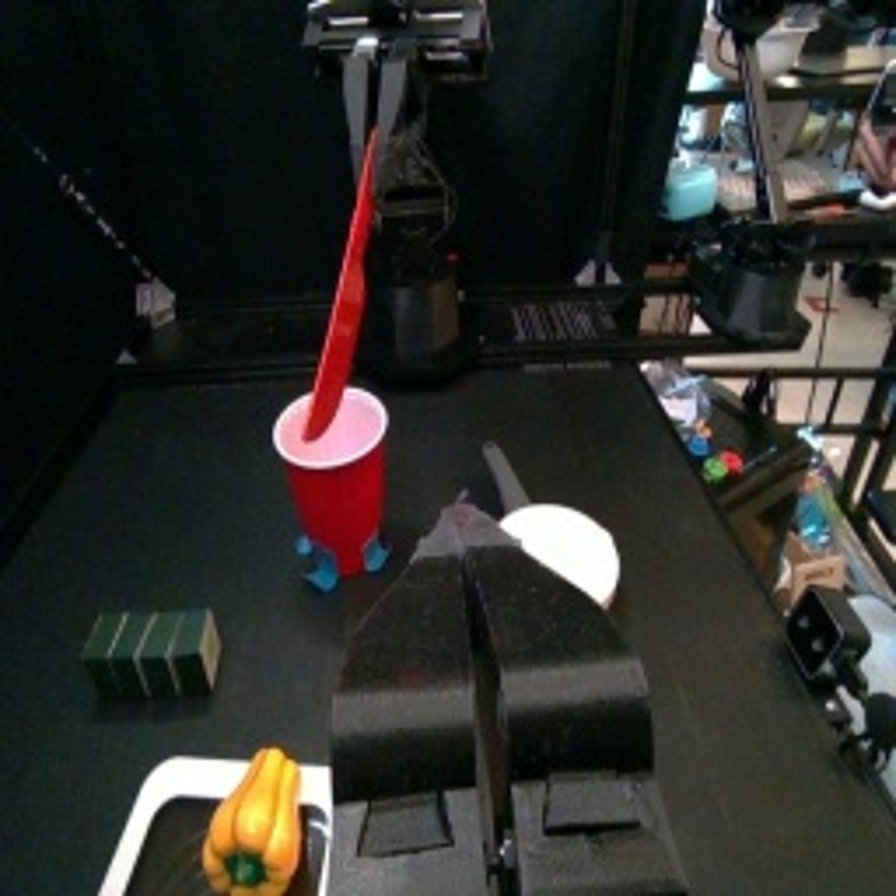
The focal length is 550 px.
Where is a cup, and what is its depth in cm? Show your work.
Position in the image: (337, 481)
Edges: (296, 497), (384, 474)
Apparent size = √((384 - 296)² + (497 - 474)²) = 91 px
Physical size ≈ 7.3 cm
Depth = focal length · physical size / apparent size = 550 · 7.3 / 91 = 44.1 cm
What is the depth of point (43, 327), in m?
0.595
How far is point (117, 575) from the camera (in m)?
0.492
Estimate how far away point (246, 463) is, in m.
0.591
